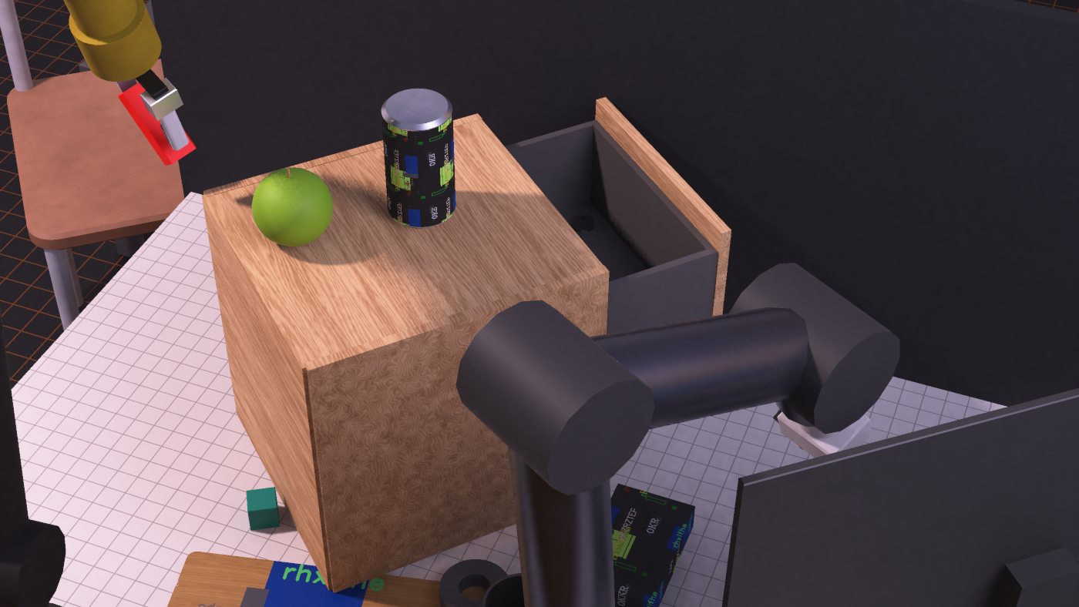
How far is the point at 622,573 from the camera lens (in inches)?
63.62

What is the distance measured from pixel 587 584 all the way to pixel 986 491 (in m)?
0.308

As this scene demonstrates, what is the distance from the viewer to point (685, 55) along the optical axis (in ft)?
5.606

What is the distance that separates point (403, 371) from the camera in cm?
149.0

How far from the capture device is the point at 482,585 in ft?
5.378

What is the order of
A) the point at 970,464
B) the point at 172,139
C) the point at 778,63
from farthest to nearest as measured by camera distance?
the point at 778,63, the point at 172,139, the point at 970,464

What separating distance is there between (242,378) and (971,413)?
799 millimetres

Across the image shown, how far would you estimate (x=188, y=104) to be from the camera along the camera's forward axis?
2.025 meters

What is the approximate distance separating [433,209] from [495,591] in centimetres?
36.3

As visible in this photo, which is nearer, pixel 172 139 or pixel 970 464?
pixel 970 464

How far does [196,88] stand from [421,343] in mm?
678

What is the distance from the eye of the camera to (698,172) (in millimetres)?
1797

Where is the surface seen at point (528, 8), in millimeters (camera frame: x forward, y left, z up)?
(1745, 12, 313)

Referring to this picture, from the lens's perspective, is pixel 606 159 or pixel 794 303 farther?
pixel 606 159

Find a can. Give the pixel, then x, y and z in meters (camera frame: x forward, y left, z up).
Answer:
(419,157), at (1.522, 0.111, 0.135)

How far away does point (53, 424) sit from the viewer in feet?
5.932

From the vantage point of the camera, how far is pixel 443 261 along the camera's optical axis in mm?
1546

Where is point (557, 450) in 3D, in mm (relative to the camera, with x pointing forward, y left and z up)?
(1075, -12, -96)
